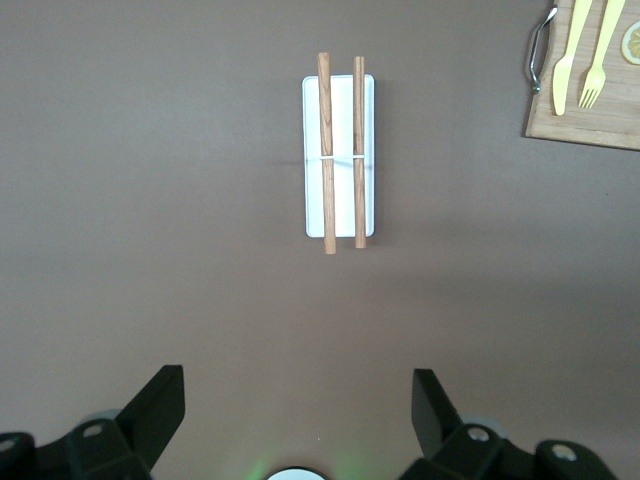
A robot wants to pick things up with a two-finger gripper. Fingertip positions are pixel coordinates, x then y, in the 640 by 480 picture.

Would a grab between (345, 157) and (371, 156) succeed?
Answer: Yes

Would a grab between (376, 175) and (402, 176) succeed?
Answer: No

